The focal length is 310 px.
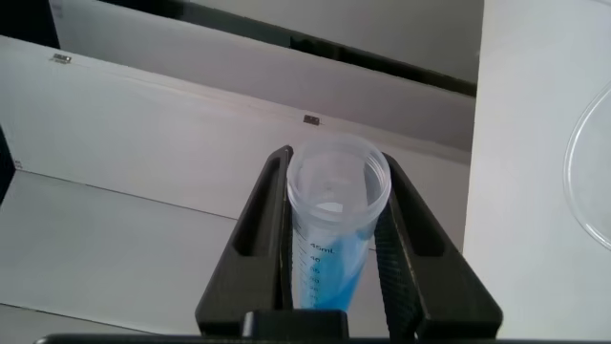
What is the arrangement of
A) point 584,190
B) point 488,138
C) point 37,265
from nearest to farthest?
point 584,190 → point 488,138 → point 37,265

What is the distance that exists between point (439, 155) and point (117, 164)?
97.6cm

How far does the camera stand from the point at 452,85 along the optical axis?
1.528 m

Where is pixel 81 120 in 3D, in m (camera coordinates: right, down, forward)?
(-0.643, -0.148, 0.901)

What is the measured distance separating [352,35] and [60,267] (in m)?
1.436

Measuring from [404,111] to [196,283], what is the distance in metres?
0.898

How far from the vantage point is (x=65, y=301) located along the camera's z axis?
95.9cm

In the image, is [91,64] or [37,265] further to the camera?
[37,265]

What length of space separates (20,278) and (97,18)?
86.2 centimetres

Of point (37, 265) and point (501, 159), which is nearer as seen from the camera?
point (501, 159)

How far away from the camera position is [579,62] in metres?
0.250

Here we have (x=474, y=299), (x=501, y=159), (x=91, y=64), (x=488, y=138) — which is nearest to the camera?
(x=474, y=299)

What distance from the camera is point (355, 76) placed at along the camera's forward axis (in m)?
1.013

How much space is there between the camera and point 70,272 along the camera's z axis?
0.977 metres

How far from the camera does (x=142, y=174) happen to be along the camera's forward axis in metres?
0.980

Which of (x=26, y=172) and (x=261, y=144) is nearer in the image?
(x=261, y=144)

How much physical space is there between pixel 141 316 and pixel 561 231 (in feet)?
3.586

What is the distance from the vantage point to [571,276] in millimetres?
217

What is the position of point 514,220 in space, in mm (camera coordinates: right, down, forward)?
(194, 45, 277)

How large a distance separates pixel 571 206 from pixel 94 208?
1196 mm

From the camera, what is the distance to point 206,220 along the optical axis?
1.041 meters

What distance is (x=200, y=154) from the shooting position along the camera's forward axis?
925mm

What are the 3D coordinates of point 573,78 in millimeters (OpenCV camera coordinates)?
(226, -76, 252)
